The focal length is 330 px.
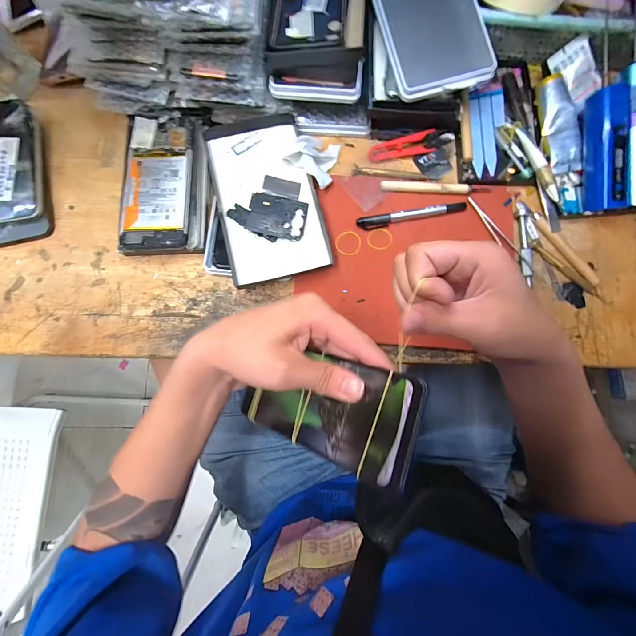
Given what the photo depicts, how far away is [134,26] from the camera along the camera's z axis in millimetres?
304

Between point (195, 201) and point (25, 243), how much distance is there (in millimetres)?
201

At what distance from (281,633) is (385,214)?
379 millimetres

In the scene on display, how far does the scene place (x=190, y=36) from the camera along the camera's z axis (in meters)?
0.302

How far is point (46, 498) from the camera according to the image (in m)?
0.588

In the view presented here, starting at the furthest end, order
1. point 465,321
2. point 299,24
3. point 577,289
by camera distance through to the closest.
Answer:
point 577,289
point 299,24
point 465,321

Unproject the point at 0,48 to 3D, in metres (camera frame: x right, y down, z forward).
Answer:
(-0.355, -0.301, 0.364)

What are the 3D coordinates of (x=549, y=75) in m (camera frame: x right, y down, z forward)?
(0.274, -0.287, 0.385)

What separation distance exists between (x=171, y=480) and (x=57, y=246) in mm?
297

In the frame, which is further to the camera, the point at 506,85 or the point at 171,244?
the point at 506,85

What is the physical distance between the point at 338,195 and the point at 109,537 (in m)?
0.399

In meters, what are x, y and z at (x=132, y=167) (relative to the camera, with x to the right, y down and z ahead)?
(-0.209, -0.169, 0.366)

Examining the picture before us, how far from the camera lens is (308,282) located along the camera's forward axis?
37.0cm

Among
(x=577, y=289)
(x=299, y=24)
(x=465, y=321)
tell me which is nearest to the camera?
(x=465, y=321)

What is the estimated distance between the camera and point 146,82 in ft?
1.118

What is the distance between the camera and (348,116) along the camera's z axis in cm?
39.0

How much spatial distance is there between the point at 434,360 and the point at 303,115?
0.321m

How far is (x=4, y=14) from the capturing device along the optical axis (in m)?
0.403

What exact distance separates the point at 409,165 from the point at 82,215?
1.293ft

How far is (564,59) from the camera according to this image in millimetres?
380

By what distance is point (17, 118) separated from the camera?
0.370m

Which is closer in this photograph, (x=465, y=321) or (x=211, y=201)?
(x=465, y=321)

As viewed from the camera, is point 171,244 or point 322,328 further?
point 171,244
